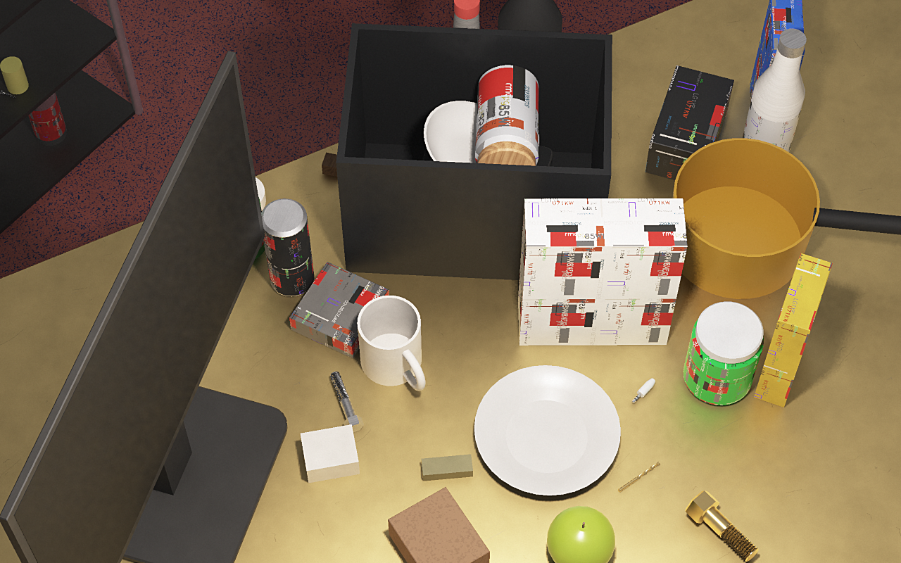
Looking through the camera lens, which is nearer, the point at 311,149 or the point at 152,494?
the point at 152,494

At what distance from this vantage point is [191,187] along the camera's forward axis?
1657 mm

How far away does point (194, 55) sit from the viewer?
338.6cm

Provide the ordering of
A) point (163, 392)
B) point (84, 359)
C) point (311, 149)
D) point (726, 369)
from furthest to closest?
point (311, 149) → point (726, 369) → point (163, 392) → point (84, 359)

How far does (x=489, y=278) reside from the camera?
206.0 centimetres

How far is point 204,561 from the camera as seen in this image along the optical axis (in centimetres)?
185.5

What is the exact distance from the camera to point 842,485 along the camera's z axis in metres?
1.915

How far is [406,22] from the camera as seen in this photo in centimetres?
343.3

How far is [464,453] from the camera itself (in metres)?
1.936

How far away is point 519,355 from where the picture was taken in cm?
200.5

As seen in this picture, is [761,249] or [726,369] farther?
[761,249]

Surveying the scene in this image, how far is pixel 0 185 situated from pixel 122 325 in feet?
5.709

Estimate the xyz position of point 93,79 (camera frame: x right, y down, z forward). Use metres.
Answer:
(-0.693, -0.391, 3.341)

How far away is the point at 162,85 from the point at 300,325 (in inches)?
57.72

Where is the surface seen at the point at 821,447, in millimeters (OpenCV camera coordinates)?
(417, 187, 1940)

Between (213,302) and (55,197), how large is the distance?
1.473m

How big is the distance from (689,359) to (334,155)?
520 mm

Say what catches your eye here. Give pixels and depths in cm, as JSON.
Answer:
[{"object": "box", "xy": [600, 270], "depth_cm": 187.6}, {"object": "mug", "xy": [391, 342], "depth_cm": 200.9}]
